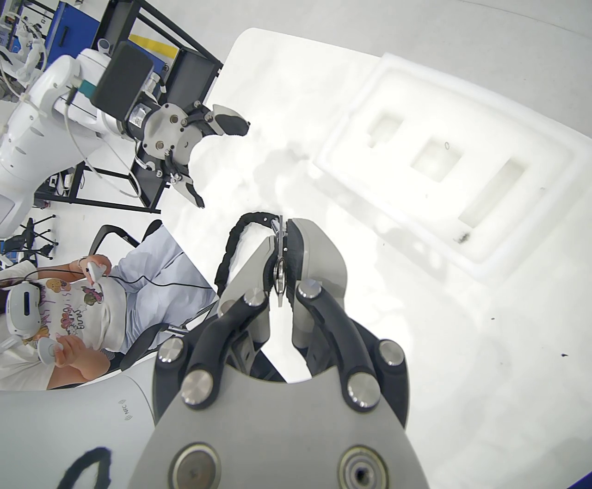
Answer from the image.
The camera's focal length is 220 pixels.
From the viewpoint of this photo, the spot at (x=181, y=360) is 3in away.
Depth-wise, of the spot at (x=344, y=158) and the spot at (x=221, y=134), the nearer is the spot at (x=221, y=134).
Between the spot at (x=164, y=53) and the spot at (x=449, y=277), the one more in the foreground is the spot at (x=449, y=277).
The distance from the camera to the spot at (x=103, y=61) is 11in.
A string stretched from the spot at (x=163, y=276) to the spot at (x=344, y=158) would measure 30in.
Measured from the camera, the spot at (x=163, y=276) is 32in away.
